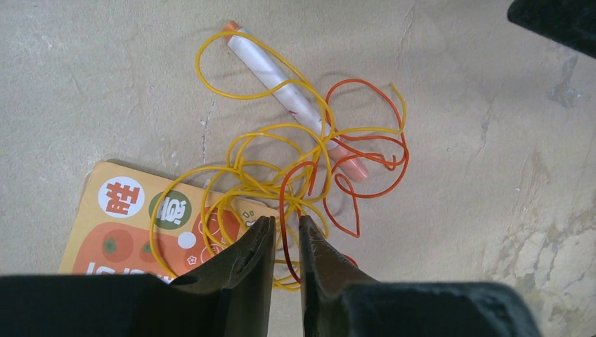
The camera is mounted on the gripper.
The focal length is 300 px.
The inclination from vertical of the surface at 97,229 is 87 deg.
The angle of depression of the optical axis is 73 deg.
